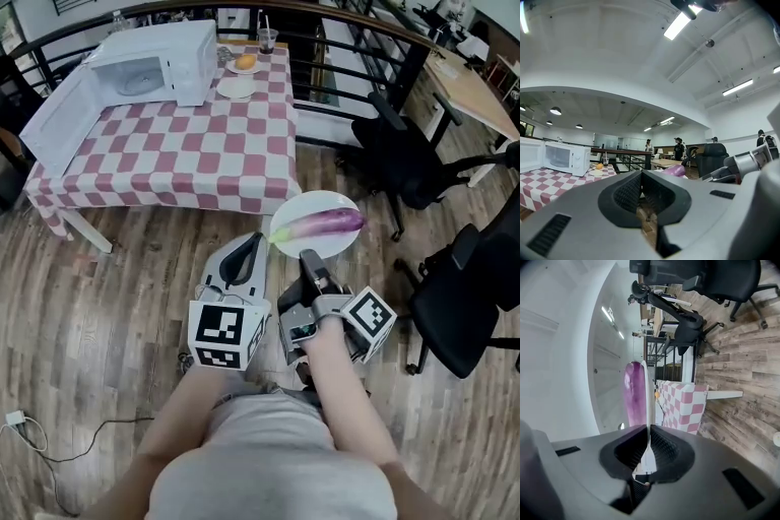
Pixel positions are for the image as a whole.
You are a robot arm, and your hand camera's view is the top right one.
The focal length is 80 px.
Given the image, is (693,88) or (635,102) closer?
(635,102)

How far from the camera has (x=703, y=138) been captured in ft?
12.06

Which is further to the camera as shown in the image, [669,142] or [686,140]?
[669,142]

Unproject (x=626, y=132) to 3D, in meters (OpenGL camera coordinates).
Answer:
(-1.623, -0.159, -5.111)

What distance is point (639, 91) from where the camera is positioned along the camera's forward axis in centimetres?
174.2

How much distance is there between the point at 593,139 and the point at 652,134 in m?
4.18

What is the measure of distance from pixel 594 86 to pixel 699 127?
4810 mm

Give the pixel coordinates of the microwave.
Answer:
(547, 157)

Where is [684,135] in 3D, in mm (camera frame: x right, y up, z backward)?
(2144, -359, -4673)

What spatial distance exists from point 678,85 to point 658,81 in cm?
94.1

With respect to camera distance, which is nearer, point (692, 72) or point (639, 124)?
point (692, 72)

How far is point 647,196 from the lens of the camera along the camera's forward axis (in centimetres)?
8.4

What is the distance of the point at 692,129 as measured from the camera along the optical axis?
4329 mm

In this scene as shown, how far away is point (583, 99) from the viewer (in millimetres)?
2628

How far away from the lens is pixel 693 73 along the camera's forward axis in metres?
2.05

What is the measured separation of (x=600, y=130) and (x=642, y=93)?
4.16 m

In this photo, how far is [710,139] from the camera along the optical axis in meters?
3.33

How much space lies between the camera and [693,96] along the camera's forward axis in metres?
3.04
